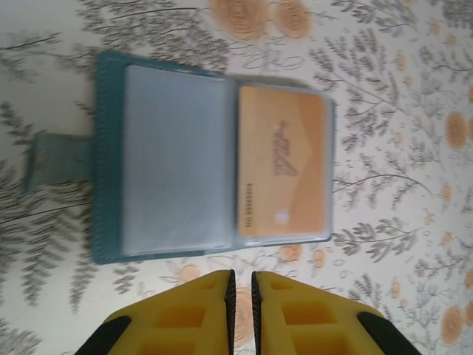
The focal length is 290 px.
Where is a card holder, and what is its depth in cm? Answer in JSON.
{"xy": [185, 159], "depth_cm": 15.2}
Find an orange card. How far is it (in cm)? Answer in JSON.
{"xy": [281, 171], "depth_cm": 17.2}
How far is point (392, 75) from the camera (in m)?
0.250
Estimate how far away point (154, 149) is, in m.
0.148
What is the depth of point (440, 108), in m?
0.285
